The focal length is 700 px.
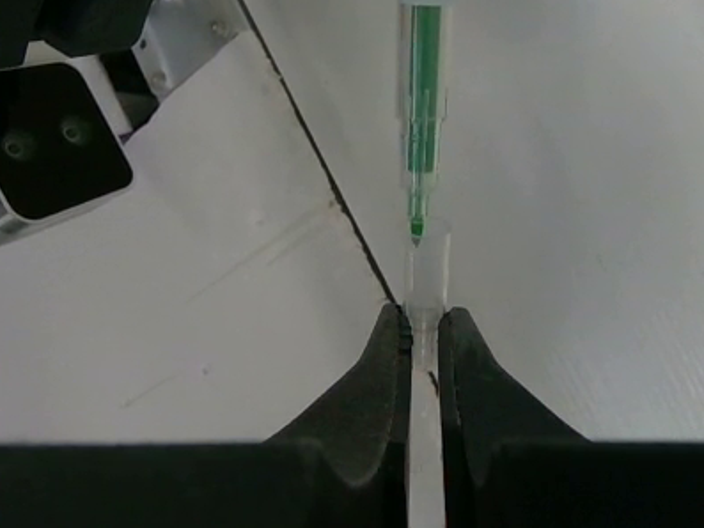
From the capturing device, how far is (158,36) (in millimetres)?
466

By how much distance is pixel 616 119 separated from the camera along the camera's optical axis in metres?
0.335

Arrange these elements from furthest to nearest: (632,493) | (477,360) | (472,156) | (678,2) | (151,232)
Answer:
(151,232) → (472,156) → (678,2) → (477,360) → (632,493)

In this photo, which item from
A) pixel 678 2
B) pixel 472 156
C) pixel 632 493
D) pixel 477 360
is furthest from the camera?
pixel 472 156

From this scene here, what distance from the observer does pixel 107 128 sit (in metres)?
0.214

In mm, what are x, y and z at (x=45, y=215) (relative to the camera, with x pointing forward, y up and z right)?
(191, 13, -79)

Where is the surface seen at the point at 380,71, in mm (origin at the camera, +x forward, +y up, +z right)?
(400, 112, 17)

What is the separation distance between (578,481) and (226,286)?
1.468 feet

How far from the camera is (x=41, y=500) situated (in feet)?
0.118

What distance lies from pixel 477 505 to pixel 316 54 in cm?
40.3

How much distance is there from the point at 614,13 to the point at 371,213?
0.174 metres

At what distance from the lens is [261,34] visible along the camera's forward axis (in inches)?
17.39

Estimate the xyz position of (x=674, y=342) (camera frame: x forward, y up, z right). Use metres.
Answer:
(0.332, -0.039, 0.160)

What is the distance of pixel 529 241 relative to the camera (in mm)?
365

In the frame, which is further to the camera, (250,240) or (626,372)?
(250,240)

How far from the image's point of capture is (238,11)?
0.446 meters

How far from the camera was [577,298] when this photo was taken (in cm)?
35.5

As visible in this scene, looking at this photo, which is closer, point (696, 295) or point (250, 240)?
point (696, 295)

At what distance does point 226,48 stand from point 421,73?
362mm

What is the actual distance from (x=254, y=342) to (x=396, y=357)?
36.0 cm

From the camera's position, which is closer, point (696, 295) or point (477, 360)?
point (477, 360)

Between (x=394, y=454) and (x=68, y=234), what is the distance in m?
0.515

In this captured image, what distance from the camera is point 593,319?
35.2 cm
